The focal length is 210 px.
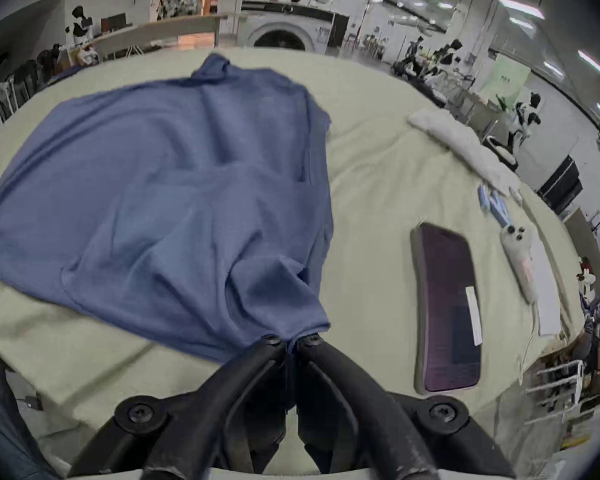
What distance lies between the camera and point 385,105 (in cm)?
39.3

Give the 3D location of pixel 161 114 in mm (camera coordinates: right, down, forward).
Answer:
(-206, -187, 236)

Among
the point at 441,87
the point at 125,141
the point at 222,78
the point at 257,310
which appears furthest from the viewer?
the point at 441,87

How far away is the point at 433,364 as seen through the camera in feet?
0.398

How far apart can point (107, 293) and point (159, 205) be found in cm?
8.4

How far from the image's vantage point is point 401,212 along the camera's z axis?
0.668 ft

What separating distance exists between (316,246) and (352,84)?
0.502 meters

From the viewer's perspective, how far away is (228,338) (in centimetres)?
9.9

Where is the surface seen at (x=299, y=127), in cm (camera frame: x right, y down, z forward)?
(0.0, -14.6, 25.3)

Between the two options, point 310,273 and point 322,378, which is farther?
point 310,273

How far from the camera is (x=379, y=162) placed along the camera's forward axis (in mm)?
240

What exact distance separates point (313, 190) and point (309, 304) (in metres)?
0.104

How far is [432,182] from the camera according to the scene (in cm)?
25.1

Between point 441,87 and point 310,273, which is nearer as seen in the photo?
point 310,273

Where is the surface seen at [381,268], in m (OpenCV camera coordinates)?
(0.066, 0.023, 0.164)

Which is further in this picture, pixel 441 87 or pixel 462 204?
pixel 441 87

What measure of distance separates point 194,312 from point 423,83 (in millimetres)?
4628

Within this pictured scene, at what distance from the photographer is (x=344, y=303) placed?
14.2 cm

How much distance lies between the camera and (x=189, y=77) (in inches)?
11.37

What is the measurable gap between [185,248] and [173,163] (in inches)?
5.10

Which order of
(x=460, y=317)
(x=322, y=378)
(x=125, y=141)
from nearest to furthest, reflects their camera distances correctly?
(x=322, y=378) → (x=460, y=317) → (x=125, y=141)

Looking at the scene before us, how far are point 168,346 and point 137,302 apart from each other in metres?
0.036

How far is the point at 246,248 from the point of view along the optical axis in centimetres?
13.8
